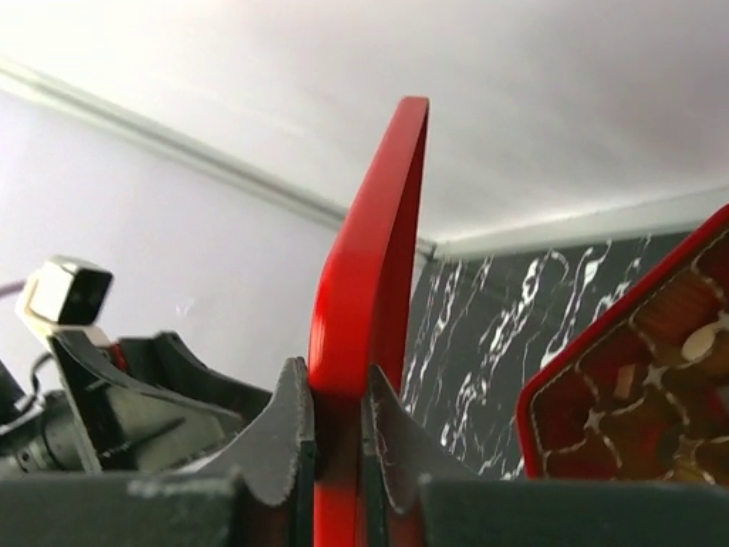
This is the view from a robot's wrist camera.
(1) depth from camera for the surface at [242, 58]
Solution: 43.1cm
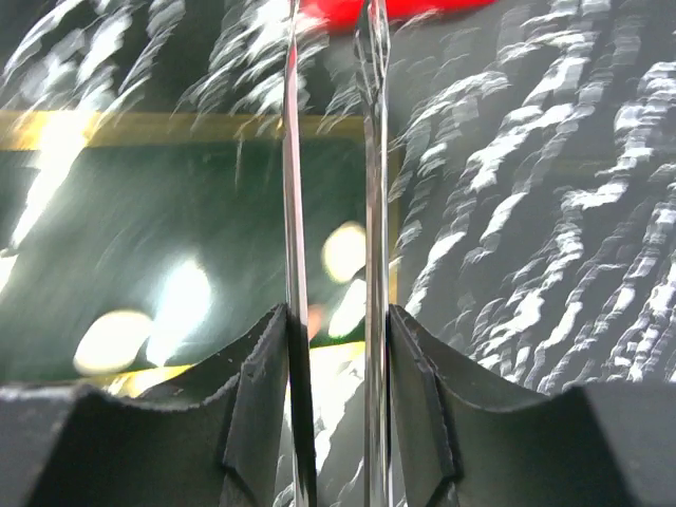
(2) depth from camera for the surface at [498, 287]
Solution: 40.4cm
